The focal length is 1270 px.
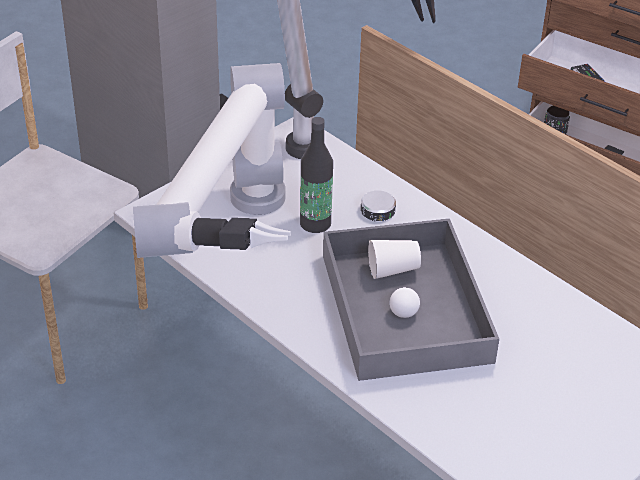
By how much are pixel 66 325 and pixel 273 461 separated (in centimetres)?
83.3

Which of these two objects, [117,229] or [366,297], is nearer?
[366,297]

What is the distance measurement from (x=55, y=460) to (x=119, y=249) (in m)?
0.887

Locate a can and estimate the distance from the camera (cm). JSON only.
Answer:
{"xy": [378, 206], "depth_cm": 304.6}

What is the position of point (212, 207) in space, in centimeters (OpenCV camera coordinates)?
(-26.2, -7.9, 308.5)

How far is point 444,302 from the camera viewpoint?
2.844 metres

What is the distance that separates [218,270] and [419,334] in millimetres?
493

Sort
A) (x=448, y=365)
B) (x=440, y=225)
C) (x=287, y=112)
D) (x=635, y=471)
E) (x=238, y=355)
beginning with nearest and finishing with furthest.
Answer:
1. (x=635, y=471)
2. (x=448, y=365)
3. (x=440, y=225)
4. (x=238, y=355)
5. (x=287, y=112)

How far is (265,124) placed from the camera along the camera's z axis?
2913 millimetres

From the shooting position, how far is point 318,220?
117.92 inches

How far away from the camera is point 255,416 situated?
3632mm

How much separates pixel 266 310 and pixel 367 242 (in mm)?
303

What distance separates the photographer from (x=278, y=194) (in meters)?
3.072

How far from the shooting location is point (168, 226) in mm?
2514

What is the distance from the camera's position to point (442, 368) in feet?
8.813

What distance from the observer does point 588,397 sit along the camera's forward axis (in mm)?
2640

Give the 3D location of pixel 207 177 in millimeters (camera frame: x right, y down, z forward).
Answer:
(-234, -130, 2637)

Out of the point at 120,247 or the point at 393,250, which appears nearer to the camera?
the point at 393,250

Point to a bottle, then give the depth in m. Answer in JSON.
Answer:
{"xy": [316, 182], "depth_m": 2.920}
